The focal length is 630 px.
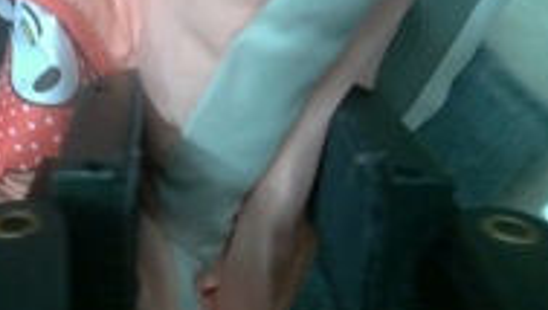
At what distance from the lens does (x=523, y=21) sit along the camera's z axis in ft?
0.624

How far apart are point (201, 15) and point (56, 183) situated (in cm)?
2.7

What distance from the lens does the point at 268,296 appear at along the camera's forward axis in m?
0.098

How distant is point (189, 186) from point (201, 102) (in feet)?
0.044

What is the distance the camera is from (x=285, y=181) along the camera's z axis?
9.0cm

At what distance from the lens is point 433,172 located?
0.250 ft

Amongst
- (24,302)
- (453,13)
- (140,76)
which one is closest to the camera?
(24,302)

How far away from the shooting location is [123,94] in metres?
0.085

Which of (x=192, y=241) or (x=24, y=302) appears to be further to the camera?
(x=192, y=241)

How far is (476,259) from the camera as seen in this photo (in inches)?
2.71

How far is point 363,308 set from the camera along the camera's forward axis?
0.081 metres

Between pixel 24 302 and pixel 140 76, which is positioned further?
pixel 140 76

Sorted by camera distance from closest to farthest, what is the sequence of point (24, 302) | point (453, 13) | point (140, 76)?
1. point (24, 302)
2. point (140, 76)
3. point (453, 13)

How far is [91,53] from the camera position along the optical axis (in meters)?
0.087

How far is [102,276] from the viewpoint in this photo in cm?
7.2

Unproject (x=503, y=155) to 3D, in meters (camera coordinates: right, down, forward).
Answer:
(0.052, -0.001, 0.159)

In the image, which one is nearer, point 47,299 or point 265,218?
point 47,299

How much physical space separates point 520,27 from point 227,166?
0.436ft

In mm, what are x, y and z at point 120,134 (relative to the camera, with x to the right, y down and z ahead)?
(-19, -2, 76)

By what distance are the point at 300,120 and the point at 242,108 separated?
1.1cm

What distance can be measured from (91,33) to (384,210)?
1.79 inches

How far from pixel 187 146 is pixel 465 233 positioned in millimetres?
35

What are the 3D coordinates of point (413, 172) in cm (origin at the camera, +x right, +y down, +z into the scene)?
(1.5, 0.2, 7.7)
